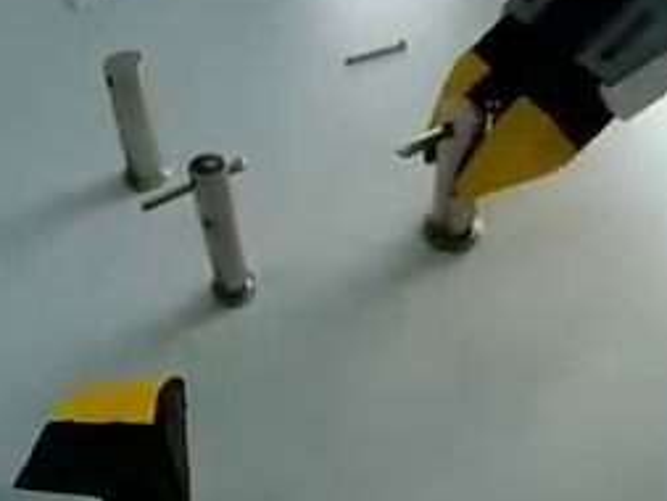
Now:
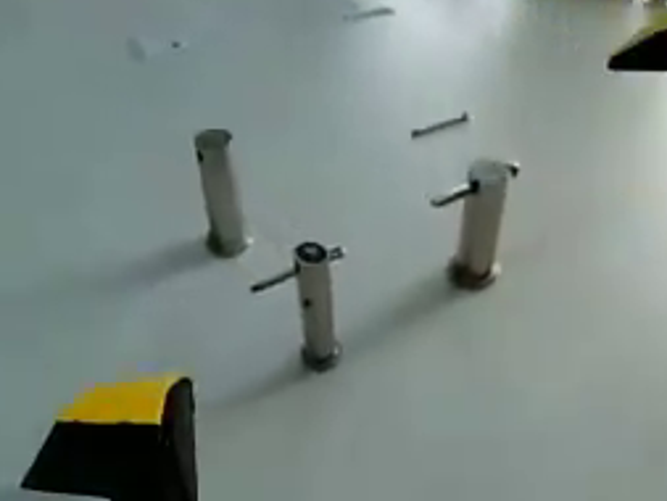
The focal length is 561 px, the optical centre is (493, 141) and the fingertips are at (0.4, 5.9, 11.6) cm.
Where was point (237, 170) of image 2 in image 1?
[147, 94]
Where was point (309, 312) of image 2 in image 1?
[213, 235]
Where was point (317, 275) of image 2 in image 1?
[216, 190]
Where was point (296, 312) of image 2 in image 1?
[200, 236]
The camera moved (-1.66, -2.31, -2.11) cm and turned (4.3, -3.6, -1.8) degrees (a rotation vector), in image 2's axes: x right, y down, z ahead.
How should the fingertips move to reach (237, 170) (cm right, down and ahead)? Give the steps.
Same point in image 1: (147, 94)
Lens distortion: too large to triangulate
Depth by eye ≈ 25.6 cm
Right of the camera ≈ -12.7 cm
Down from the camera ≈ 1.4 cm
From the fingertips = (right, down, depth) - fingertips = (-12.7, 1.4, 25.6) - (0.4, 5.9, 11.6) = (-13.1, -4.5, 14.0) cm
Between the fingers? no
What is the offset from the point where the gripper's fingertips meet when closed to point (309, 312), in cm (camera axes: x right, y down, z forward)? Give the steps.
Same point in image 1: (213, 235)
Lens distortion: too large to triangulate
Depth by eye ≈ 20.3 cm
Right of the camera ≈ -7.2 cm
Down from the camera ≈ 6.7 cm
From the fingertips = (right, down, depth) - fingertips = (-7.2, 6.7, 20.3) - (0.4, 5.9, 11.6) = (-7.6, 0.8, 8.7) cm
Between the fingers? no
